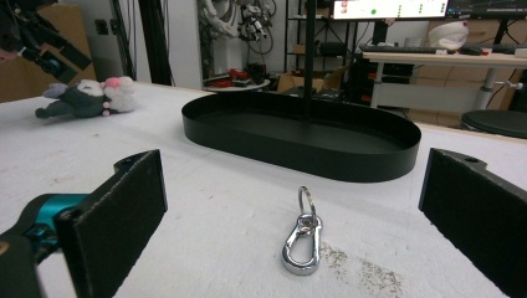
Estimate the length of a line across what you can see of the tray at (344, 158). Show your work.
True span ≈ 24.9 cm
Opposite edges: (184, 119), (415, 152)
Apparent span = √((415 - 184)² + (152 - 119)²) = 233 px
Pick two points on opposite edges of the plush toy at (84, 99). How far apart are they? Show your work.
True span ≈ 5.6 cm
Opposite edges: (83, 79), (86, 117)
Apparent span = √((86 - 83)² + (117 - 79)²) = 38 px
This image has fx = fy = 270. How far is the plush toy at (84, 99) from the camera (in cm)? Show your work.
Distance from the camera = focal length × true span / apparent span = 270 × 5.6 / 38 = 39.8 cm
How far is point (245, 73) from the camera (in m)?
3.107
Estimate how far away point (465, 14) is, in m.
1.374
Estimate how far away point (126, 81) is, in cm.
42.6
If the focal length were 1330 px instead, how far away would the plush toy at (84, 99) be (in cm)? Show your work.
Distance from the camera = focal length × true span / apparent span = 1330 × 5.6 / 38 = 196.0 cm
